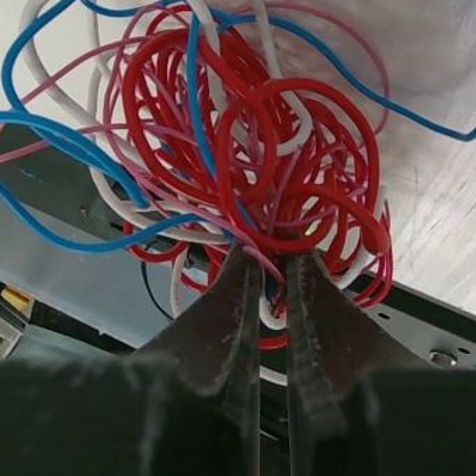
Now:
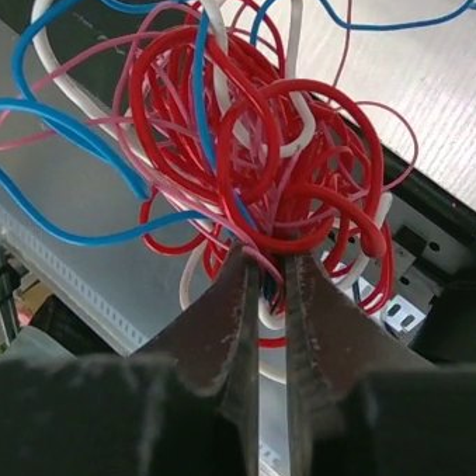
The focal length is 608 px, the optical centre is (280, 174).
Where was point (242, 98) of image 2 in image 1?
moved
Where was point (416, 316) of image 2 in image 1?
hidden
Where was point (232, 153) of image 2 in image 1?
moved
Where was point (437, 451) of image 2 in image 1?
on the gripper
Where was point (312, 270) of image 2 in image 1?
on the gripper
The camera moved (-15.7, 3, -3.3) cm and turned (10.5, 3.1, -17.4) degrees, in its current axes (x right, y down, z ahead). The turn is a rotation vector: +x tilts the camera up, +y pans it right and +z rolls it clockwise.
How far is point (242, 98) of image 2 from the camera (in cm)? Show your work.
Same point in image 1: it moved, so can't triangulate
Depth by eye ≈ 13.1 cm
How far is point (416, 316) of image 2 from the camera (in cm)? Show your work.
Same point in image 1: hidden, so can't triangulate
Depth by eye ≈ 38.2 cm
